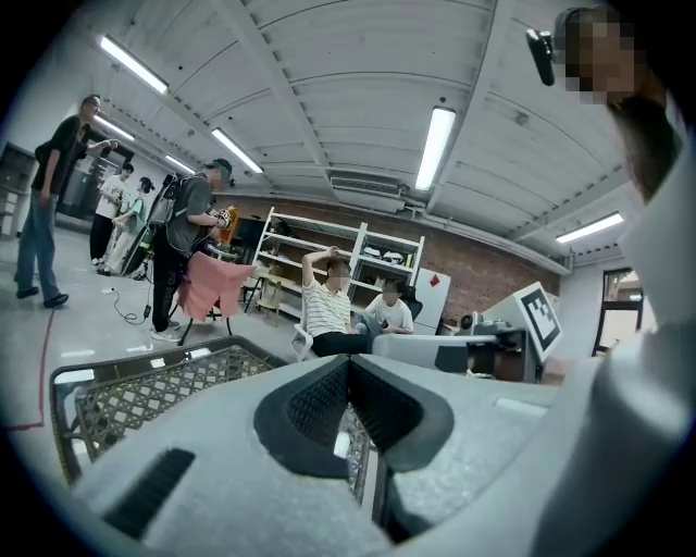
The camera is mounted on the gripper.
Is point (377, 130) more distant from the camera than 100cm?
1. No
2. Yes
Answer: 2
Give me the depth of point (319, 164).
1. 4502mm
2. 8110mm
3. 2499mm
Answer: 3
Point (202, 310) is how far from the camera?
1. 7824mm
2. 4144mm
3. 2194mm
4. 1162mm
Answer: 4
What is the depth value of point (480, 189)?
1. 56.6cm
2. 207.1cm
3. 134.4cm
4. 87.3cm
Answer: 2
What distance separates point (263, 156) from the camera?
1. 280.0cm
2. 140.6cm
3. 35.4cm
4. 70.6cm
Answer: 1
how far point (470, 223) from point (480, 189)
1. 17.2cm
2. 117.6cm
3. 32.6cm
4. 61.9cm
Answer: 2
